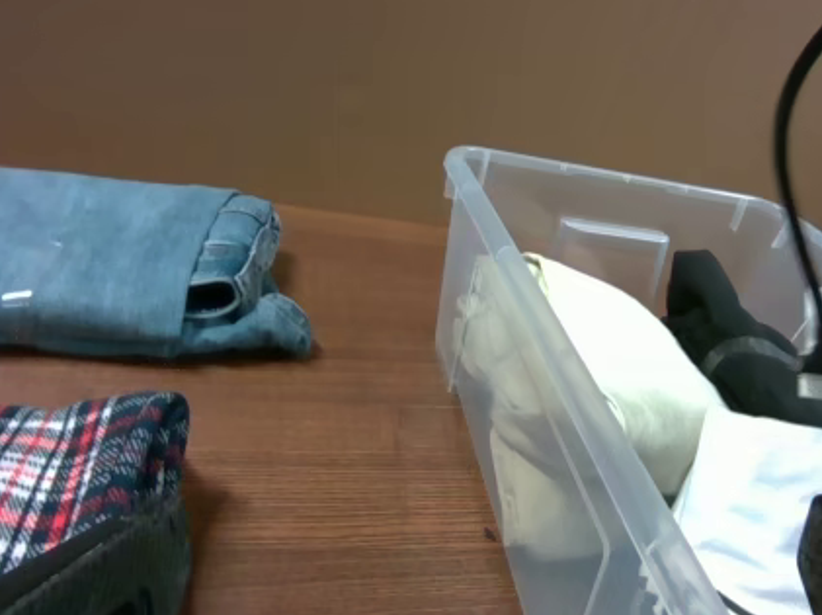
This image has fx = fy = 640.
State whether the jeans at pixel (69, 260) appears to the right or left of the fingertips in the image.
Left
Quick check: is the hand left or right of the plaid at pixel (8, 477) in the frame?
Right
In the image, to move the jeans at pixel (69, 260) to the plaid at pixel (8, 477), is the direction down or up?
Down
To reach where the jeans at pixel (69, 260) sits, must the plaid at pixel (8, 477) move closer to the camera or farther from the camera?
Farther
